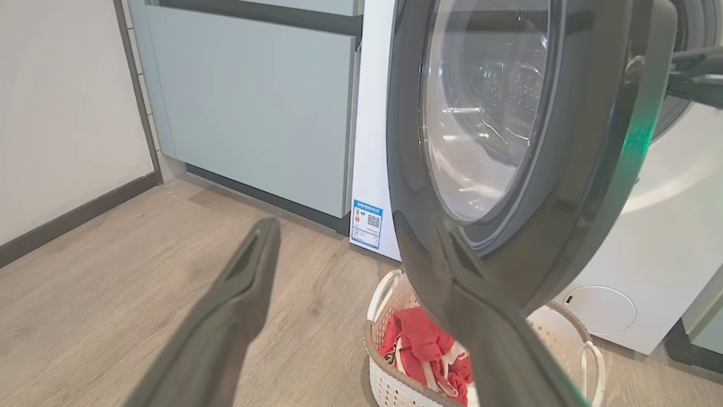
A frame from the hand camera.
Please report the distance between the lens and the basket @ [414, 402]. (Unit: inches) No need to be exact. -> The basket @ [414, 402] is at a depth of 19 inches.
What's the distance from my viewpoint to the spot at [239, 332], in inches? No need to be exact. -> The depth of the spot at [239, 332] is 3 inches.
What distance is the dark baseboard @ [14, 249] from the camera at, in inches? No need to be exact. -> In camera coordinates, the dark baseboard @ [14, 249] has a depth of 32 inches.
How far away from the viewer does the spot at [707, 209] sit, in inches? No need to be exact. -> The photo places the spot at [707, 209] at a depth of 19 inches.
How far into the scene is the spot at [217, 173], counting from the camera, in inches? No need to be exact. -> The distance from the camera to the spot at [217, 173] is 39 inches.
